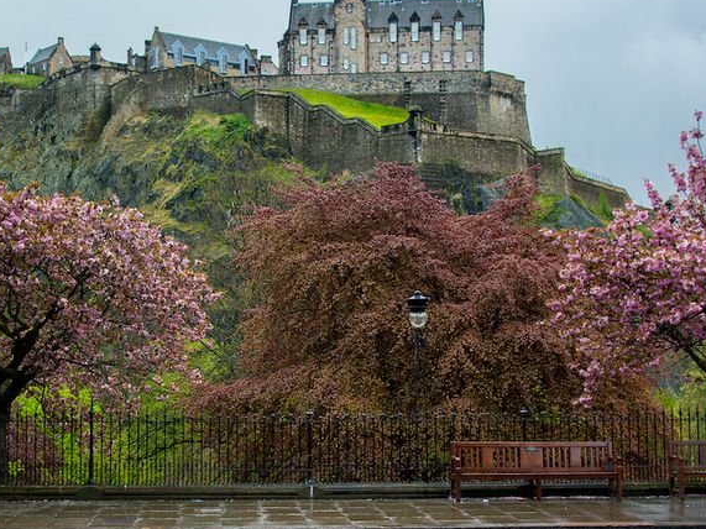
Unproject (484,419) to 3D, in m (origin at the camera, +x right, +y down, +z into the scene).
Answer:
(2.77, 3.30, 20.35)

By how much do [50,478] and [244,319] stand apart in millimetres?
11316

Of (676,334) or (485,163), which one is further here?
(485,163)

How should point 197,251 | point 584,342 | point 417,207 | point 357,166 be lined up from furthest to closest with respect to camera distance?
1. point 357,166
2. point 197,251
3. point 417,207
4. point 584,342

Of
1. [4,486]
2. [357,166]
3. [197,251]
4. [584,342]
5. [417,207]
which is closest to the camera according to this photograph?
[4,486]

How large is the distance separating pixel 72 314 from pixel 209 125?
195 feet

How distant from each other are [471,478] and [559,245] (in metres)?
10.2

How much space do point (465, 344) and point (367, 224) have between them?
473cm

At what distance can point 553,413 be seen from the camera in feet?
65.6

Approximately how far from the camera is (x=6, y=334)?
1740cm

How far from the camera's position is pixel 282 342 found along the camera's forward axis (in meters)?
24.3

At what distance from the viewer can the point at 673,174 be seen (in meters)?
21.4

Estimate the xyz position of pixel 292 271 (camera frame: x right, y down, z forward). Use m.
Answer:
(-1.52, 0.17, 23.76)

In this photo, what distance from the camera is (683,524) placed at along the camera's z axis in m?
13.8

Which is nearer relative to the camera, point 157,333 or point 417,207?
point 157,333

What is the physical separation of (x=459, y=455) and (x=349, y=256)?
23.8 feet

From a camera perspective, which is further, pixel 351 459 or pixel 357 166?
pixel 357 166

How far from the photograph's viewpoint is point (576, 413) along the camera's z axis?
20.4 metres

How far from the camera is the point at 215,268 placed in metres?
57.4

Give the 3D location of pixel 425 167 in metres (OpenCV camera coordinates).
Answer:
(5.25, -7.02, 70.83)

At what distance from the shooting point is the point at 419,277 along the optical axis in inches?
922

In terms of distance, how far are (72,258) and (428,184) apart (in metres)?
53.7

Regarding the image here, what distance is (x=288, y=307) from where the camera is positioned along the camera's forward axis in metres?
24.3
